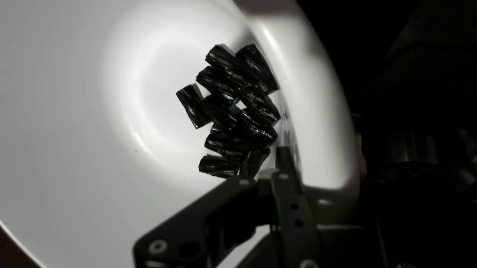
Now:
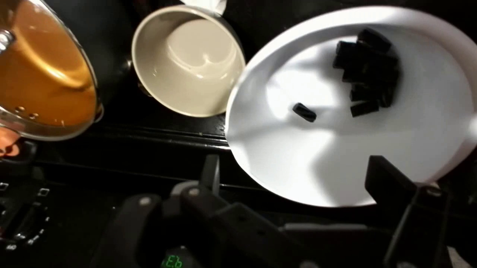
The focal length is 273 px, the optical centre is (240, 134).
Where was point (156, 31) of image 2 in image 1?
out of view
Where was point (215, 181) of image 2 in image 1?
on the gripper
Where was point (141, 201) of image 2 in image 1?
on the gripper
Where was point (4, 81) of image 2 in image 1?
out of view
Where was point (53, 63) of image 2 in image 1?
out of view
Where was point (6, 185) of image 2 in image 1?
out of view
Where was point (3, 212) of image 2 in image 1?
out of view
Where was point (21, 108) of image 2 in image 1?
out of view
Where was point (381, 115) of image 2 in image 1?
hidden
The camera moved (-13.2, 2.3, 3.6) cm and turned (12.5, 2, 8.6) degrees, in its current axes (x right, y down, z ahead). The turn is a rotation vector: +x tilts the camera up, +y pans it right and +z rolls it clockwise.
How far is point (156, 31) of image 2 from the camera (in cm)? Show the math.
Same point in image 1: out of view, so can't triangulate
Estimated depth ≈ 37.7 cm
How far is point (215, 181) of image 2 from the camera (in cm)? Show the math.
Same point in image 1: it moves with the camera, so can't triangulate
Estimated depth ≈ 13.8 cm
